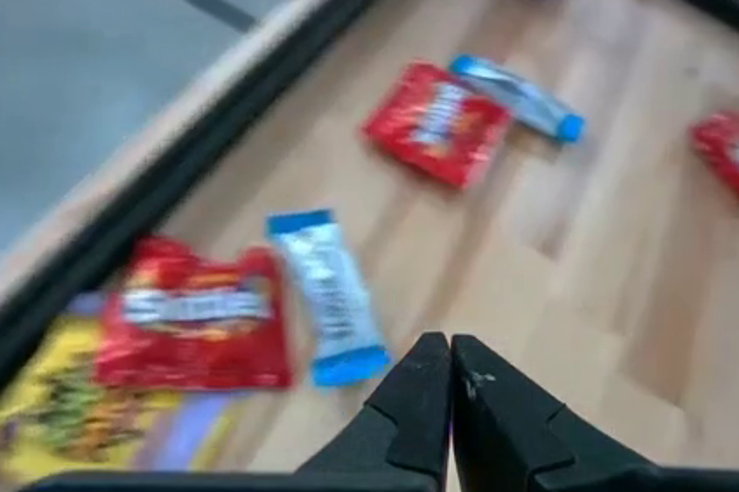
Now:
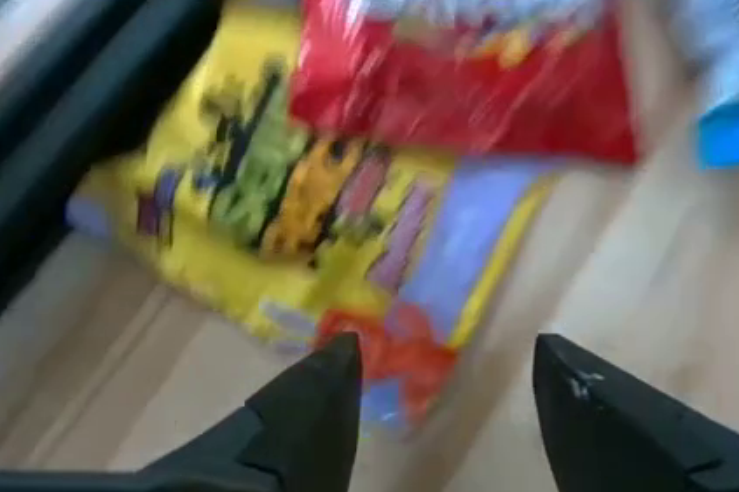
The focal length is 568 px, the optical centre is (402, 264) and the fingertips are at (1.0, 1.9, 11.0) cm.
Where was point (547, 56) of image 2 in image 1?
[241, 335]
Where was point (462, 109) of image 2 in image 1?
[192, 366]
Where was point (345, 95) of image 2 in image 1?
[124, 364]
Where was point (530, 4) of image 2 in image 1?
[232, 309]
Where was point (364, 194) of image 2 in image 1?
[130, 418]
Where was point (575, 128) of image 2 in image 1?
[255, 373]
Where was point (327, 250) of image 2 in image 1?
[110, 449]
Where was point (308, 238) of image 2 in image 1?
[99, 443]
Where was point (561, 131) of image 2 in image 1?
[247, 375]
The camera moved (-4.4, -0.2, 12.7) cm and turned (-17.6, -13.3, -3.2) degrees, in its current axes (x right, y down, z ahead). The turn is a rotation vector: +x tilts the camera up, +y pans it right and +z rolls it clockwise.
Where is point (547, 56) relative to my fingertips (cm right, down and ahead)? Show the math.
In image 1: (241, 335)
Lens distortion: small
Without the rotation = (241, 335) rotated by (17.6, 13.3, 3.2) degrees = (378, 154)
Parallax in x = 378 − 547 = -169 px
Pixels from centre = 378 − 402 = -24 px
Depth = (focal length × move right − pixels from centre × move ahead) ÷ parallax = (568 × (-4.4) − (-24) × 12.7) ÷ (-169) = (-2499.2 − (-304.8)) ÷ (-169) = -2194.4 ÷ (-169) = 13.0 cm
Right of the camera = (x − centre x) × depth ÷ focal length = (547 − 402) × 13.0 ÷ 568 = 3.3 cm
Down from the camera = (y − centre y) × depth ÷ focal length = (56 − 264) × 13.0 ÷ 568 = -4.8 cm
Offset = (right, down, depth) − fingertips = (3.3, -4.8, 13.0) − (1.0, 1.9, 11.0) = (2.3, -6.7, 2.0) cm
Would closing now pinch that exact spot? no
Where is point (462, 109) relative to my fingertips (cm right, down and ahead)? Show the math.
In image 1: (192, 366)
Lens distortion: small
Without the rotation = (192, 366) rotated by (17.6, 13.3, 3.2) degrees = (334, 181)
Parallax in x = 334 − 462 = -128 px
Pixels from centre = 334 − 402 = -68 px
Depth = (focal length × move right − pixels from centre × move ahead) ÷ parallax = (568 × (-4.4) − (-68) × 12.7) ÷ (-128) = (-2499.2 − (-863.6)) ÷ (-128) = -1635.6 ÷ (-128) = 12.8 cm
Right of the camera = (x − centre x) × depth ÷ focal length = (462 − 402) × 12.8 ÷ 568 = 1.4 cm
Down from the camera = (y − centre y) × depth ÷ focal length = (109 − 264) × 12.8 ÷ 568 = -3.5 cm
Offset = (right, down, depth) − fingertips = (1.4, -3.5, 12.8) − (1.0, 1.9, 11.0) = (0.4, -5.4, 1.8) cm
Would closing now pinch that exact spot? no
